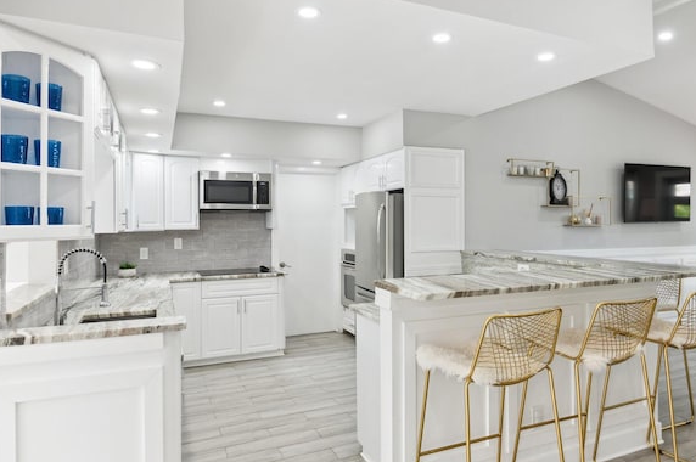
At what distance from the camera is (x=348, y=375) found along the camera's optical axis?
4.18m

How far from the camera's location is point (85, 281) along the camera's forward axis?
3737mm

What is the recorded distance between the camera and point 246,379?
4.10 m

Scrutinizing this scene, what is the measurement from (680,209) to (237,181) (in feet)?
18.2

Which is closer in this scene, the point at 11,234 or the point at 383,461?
the point at 11,234

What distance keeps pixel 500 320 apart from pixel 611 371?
51.4 inches

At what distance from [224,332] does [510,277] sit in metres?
3.04

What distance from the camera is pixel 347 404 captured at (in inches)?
138

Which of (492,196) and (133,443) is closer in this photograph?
(133,443)

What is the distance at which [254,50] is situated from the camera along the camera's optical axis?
294 cm

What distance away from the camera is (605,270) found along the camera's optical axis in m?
2.82

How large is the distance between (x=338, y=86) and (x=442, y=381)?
7.94ft

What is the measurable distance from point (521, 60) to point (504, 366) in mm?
2040

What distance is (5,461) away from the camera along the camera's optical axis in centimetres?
166

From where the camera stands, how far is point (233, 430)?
10.2ft

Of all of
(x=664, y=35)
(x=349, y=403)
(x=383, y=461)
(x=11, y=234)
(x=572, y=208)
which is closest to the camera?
(x=11, y=234)

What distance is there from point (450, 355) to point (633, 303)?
94cm

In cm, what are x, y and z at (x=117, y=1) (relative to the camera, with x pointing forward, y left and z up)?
(181, 90, 90)

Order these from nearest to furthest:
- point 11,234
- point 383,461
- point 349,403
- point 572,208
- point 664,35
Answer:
point 11,234 < point 383,461 < point 349,403 < point 664,35 < point 572,208

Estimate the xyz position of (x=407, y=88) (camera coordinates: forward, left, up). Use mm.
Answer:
(3660, -478, 1153)

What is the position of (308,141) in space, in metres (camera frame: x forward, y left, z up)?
(4.98, 0.43, 0.97)

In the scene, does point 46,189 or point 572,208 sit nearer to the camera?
point 46,189

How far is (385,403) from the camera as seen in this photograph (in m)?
2.24
